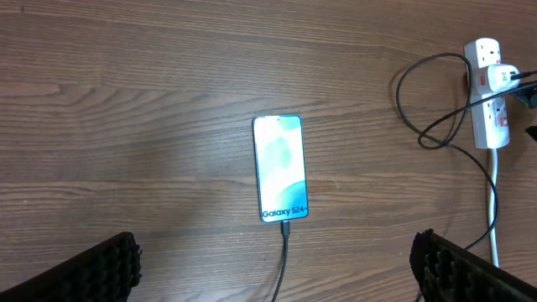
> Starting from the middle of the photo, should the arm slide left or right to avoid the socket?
Left.
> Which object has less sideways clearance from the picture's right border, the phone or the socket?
The socket.
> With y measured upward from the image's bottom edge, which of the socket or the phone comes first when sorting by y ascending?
The phone.
